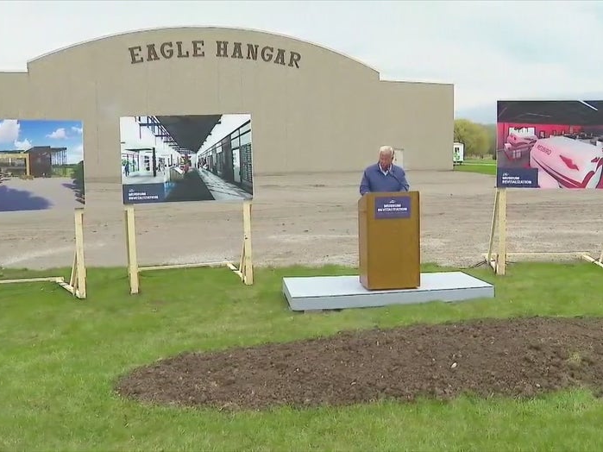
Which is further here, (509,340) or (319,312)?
(319,312)

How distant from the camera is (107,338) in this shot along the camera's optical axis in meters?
6.73

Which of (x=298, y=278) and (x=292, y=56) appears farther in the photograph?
(x=292, y=56)

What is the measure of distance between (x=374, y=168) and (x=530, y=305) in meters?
2.35

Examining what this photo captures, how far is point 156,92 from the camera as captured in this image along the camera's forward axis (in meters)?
34.8

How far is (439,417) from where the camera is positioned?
448cm

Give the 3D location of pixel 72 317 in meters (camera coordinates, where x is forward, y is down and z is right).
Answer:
(7.76, 1.03, -2.56)

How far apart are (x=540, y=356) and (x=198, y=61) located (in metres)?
32.2

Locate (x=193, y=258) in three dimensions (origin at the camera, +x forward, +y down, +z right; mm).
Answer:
(13031, 607, -2025)

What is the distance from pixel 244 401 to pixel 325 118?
33.3 m

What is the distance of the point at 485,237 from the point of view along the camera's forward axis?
1526 cm

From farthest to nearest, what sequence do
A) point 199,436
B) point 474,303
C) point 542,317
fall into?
point 474,303 → point 542,317 → point 199,436

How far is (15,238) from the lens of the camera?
16.9m

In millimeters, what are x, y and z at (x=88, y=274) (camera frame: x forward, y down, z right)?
(10466, 736, -3217)

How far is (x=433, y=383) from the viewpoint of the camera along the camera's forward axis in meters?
4.91

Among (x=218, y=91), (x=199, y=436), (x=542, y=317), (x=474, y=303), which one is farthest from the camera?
(x=218, y=91)

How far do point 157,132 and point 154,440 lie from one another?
5.78 metres

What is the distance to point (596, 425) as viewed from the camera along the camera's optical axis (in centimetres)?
438

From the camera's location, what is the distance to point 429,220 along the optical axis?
63.8 feet

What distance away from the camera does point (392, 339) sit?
19.0 feet

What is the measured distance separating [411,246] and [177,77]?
2923cm

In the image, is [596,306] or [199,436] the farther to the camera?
[596,306]

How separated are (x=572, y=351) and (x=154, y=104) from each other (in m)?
31.7
